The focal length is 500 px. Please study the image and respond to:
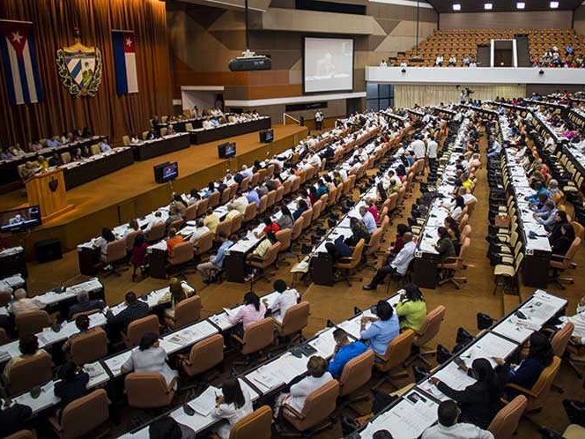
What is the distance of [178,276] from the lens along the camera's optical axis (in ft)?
35.4

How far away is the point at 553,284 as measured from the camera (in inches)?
352

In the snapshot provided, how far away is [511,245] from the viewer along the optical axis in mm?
9946

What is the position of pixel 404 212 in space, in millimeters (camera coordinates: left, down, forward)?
(-3184, -189, 14147)

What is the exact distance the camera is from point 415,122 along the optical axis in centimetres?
2808

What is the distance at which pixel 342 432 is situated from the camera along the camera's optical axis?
18.8 ft

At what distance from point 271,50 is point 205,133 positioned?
365 inches

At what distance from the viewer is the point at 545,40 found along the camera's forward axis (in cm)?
3652

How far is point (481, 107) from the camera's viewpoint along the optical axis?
31562 millimetres

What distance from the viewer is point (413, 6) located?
3843cm

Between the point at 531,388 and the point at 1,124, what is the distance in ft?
60.2

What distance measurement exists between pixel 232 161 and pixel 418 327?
14.3 metres

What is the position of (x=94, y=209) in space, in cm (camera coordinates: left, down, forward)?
(528, -27, 1341)

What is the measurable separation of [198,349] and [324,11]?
96.4 ft

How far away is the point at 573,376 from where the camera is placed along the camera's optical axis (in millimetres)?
6497

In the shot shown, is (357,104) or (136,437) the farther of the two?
(357,104)

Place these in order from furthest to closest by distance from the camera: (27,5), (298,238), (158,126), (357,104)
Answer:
(357,104)
(158,126)
(27,5)
(298,238)

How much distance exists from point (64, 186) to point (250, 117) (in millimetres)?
14585

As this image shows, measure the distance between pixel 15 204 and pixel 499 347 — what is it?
1333 cm

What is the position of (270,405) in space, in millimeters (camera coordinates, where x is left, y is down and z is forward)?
(243, 2100, 5644)

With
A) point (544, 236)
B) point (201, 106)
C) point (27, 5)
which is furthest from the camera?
point (201, 106)

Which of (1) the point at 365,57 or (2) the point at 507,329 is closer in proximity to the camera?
(2) the point at 507,329

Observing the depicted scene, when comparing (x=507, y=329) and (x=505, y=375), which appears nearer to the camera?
(x=505, y=375)
